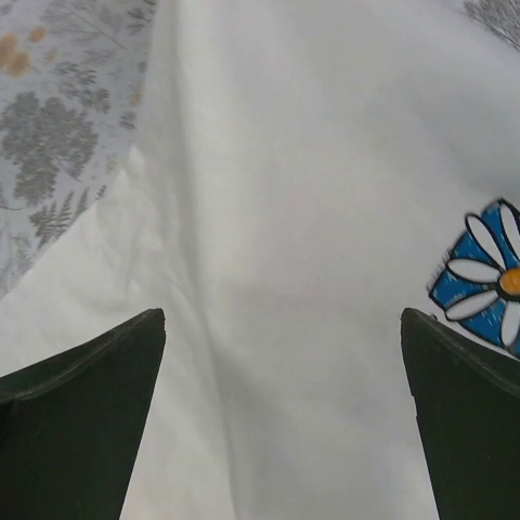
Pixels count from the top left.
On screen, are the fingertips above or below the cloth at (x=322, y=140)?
Below.

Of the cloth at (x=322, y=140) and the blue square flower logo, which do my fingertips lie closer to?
The blue square flower logo.

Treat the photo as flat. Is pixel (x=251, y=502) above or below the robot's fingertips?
Below.

